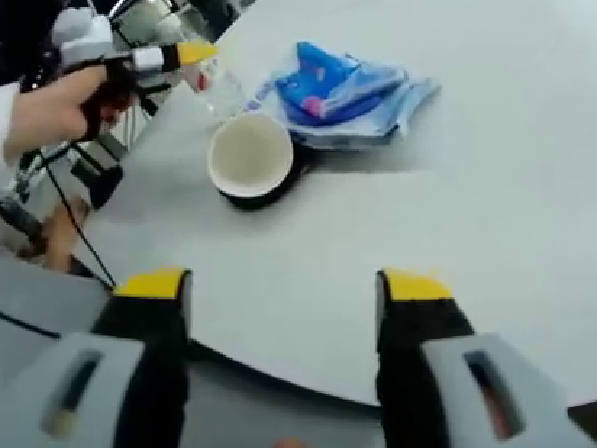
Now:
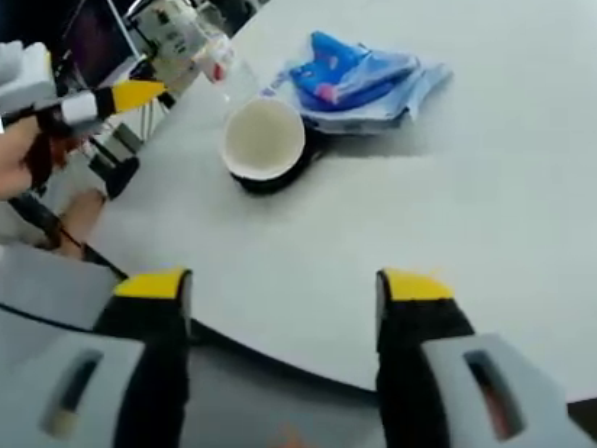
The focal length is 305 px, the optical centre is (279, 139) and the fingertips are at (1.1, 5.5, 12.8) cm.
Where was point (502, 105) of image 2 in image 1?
[491, 118]
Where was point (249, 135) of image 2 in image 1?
[236, 152]
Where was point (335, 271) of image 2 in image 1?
[328, 287]
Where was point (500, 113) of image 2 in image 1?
[489, 127]
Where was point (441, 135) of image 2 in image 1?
[430, 148]
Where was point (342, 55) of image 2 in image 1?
[330, 67]
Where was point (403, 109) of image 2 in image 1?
[393, 126]
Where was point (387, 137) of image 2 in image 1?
[376, 152]
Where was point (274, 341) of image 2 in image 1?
[272, 358]
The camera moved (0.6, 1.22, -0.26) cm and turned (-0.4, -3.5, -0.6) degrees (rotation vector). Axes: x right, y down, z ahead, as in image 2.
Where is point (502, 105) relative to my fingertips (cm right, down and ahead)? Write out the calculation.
In image 1: (491, 118)
Lens distortion: too large to triangulate
Estimated depth ≈ 19.9 cm
Right of the camera ≈ 18.2 cm
Down from the camera ≈ -2.8 cm
Offset = (right, down, depth) - fingertips = (18.2, -2.8, 19.9) - (1.1, 5.5, 12.8) = (17.1, -8.3, 7.1) cm
Would closing now pinch that exact spot? no
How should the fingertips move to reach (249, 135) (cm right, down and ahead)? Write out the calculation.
In image 1: (236, 152)
Lens distortion: small
Without the rotation = (236, 152) rotated by (0.4, 3.5, 0.6) degrees = (255, 149)
Shift in y = 149 - 135 = 14 px
Pixels from centre = 149 - 139 = 10 px
Depth = (focal length × move down - pixels from centre × move ahead) / shift = (305 × 1.22 - 10 × (-0.26)) / 14 = (372.1 - (-2.6)) / 14 = 374.7 / 14 = 26.8 cm
Right of the camera = (x - centre x) × depth / focal length = (249 - 279) × 26.8 / 305 = -2.6 cm
Down from the camera = (y - centre y) × depth / focal length = (135 - 139) × 26.8 / 305 = -0.4 cm
Offset = (right, down, depth) - fingertips = (-2.6, -0.4, 26.8) - (1.1, 5.5, 12.8) = (-3.7, -5.9, 14.0) cm
Would closing now pinch that exact spot? no
